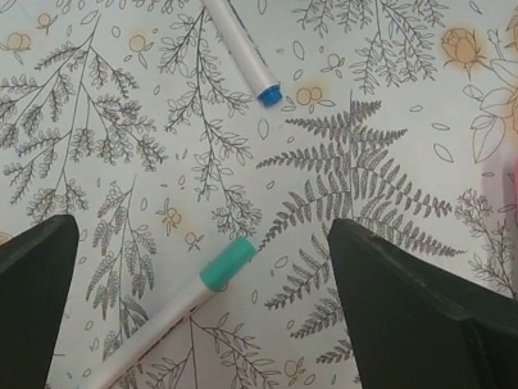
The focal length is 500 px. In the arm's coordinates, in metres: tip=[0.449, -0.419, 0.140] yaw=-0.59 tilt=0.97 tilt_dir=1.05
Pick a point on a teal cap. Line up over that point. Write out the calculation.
Teal cap: at (230, 262)
Where the gripper would land: (228, 221)
Offset right in the image ~ 0.001 m
Offset up in the image ~ -0.021 m
Image right, in the arm's axes = (cos(yaw), sin(yaw)) = (cos(-0.59), sin(-0.59)) = (0.831, -0.556)
Image up, in the arm's axes = (-sin(yaw), cos(yaw)) = (0.556, 0.831)
Move = offset right * image right + offset up * image up = 0.001 * (0.831, -0.556) + (-0.021) * (0.556, 0.831) = (-0.011, -0.018) m
New position = tip + move = (0.449, -0.419) + (-0.011, -0.018) = (0.438, -0.437) m
Distance to move = sqrt((-0.011)**2 + (-0.018)**2) = 0.021 m
Lined up before the move (within 0.02 m)? 0.021 >= 0.02, so no
